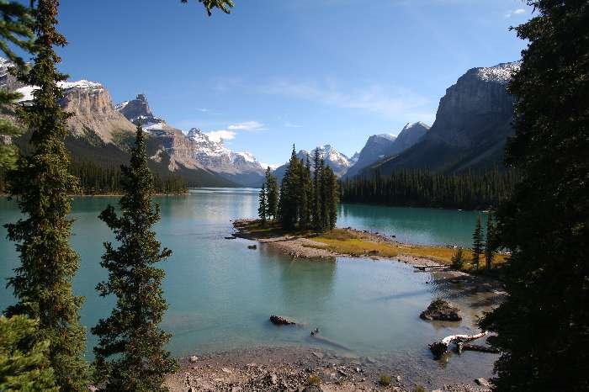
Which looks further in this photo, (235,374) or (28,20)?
(235,374)

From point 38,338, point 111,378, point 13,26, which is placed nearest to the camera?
point 13,26

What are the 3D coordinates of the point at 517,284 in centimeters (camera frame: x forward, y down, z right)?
(1512, 340, 857)

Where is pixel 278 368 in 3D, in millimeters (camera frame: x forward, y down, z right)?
(31453, 13798, -1242)

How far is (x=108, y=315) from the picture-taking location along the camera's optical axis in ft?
134

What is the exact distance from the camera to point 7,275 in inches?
1999

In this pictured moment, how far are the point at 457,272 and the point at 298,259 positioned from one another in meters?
27.9

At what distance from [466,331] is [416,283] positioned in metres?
19.7

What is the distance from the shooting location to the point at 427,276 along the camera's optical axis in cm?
6344

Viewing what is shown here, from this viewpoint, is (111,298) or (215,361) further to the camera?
(111,298)

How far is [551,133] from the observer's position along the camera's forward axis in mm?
14625

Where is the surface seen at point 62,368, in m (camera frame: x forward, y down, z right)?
(18.48, 8.07, -10.87)

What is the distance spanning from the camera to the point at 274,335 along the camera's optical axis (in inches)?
1508

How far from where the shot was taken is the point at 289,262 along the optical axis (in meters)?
71.8

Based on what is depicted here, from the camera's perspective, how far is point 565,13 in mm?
14828

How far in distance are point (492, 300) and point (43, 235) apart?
49.7 meters

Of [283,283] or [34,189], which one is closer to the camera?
[34,189]

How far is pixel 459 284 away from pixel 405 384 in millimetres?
32764

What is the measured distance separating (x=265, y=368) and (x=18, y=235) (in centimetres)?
2047

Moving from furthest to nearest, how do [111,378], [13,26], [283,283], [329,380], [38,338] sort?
[283,283] > [329,380] > [111,378] > [38,338] > [13,26]

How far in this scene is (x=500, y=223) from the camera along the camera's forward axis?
1867cm

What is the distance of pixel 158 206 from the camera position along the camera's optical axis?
74.5 feet

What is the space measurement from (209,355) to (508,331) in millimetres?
26046
